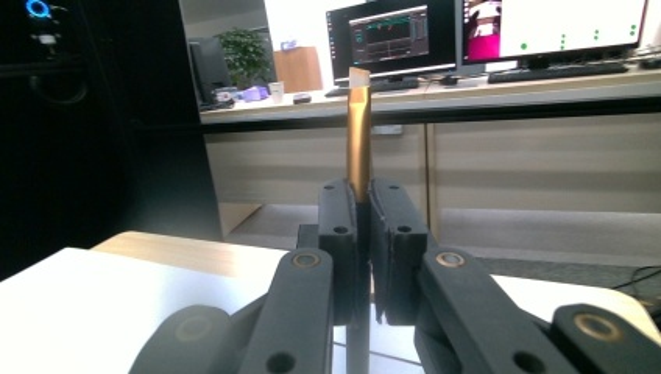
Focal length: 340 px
3D dist the thin golden-brown stick located at x=359, y=141 to point x=410, y=148 - 1.35m
the thin golden-brown stick located at x=359, y=141 distance to camera - 0.10m
point x=31, y=215 → point x=169, y=145 length - 0.56m
